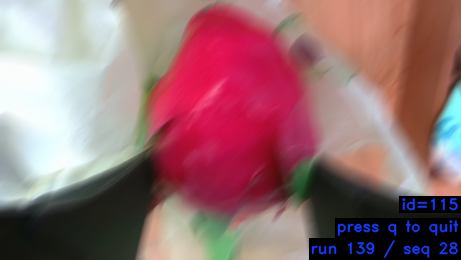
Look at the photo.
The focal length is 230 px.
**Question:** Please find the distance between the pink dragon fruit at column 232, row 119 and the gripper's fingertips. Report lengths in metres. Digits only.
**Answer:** 0.056

